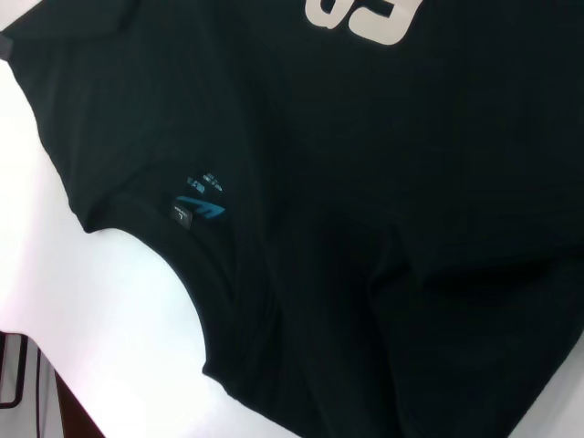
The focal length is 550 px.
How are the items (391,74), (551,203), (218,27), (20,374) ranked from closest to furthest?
(551,203), (391,74), (218,27), (20,374)

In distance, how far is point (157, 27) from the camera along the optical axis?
14.92 inches

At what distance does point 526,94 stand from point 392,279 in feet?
0.316

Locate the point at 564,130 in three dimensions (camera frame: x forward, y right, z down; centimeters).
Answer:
(22.3, 10.7, -3.6)

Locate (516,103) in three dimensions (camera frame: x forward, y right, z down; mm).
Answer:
(235, 92, -49)

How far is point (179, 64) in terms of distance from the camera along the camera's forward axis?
36.0cm

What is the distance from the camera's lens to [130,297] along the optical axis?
35.8 centimetres

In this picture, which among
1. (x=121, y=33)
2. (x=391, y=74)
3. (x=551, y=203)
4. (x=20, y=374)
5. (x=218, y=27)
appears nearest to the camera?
(x=551, y=203)

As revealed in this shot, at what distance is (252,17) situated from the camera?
326mm

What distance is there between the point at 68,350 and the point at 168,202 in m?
0.132

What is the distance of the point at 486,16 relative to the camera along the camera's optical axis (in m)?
0.248

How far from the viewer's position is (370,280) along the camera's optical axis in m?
0.254

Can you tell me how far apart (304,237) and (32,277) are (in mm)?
256

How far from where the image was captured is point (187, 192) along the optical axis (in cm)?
33.5

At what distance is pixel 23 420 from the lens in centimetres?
75.2

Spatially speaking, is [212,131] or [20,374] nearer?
[212,131]

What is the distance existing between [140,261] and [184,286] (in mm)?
56

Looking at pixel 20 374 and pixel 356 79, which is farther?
pixel 20 374

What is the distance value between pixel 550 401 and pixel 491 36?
0.154 meters

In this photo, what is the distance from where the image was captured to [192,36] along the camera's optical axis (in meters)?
0.355

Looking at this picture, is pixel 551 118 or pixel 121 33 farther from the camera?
pixel 121 33

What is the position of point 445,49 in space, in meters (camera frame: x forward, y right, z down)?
(0.254, 0.068, -0.078)

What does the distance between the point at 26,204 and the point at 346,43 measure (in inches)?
11.86
